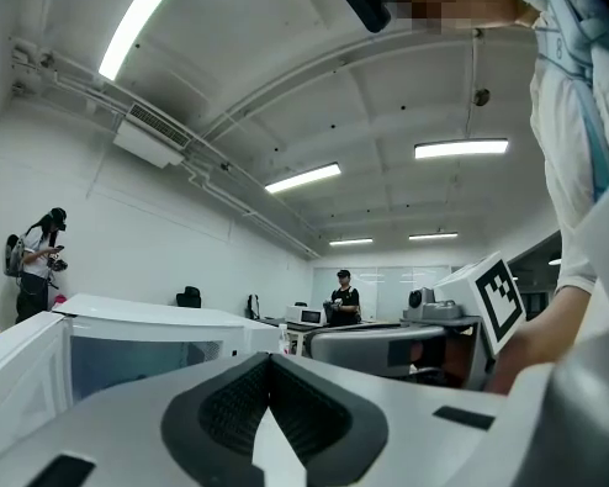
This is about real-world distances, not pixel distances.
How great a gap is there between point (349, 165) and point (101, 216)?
4.213m

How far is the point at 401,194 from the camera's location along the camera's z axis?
4.368 metres

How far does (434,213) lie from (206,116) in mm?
5393

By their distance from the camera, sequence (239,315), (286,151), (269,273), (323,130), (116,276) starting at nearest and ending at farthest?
1. (116,276)
2. (323,130)
3. (286,151)
4. (239,315)
5. (269,273)

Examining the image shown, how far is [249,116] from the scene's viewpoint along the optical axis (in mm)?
2275

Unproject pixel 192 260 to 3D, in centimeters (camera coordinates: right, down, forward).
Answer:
(-195.6, 27.6, 288.8)

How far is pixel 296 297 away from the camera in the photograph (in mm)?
5711

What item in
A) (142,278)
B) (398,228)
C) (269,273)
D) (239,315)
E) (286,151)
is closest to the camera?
(142,278)

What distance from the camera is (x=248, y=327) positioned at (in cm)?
36.6

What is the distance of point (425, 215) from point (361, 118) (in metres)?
3.311

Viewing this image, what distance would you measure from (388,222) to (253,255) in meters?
4.091

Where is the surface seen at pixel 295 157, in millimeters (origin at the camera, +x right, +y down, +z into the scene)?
(-134, -1613, 3371)

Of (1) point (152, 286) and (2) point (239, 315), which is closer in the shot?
(1) point (152, 286)

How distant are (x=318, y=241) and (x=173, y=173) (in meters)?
4.990

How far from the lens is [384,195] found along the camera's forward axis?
4.465m

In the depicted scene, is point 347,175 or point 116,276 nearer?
point 116,276

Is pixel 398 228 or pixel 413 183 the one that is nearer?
pixel 413 183

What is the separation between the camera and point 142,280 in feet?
6.772

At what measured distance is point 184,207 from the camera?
2.848m

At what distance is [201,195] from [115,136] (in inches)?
71.18

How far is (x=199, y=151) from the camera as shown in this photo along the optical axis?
8.412 feet

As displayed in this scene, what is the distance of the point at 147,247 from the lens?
2204mm

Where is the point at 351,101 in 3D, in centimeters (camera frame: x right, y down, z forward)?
(70.8, -192.9, 228.1)
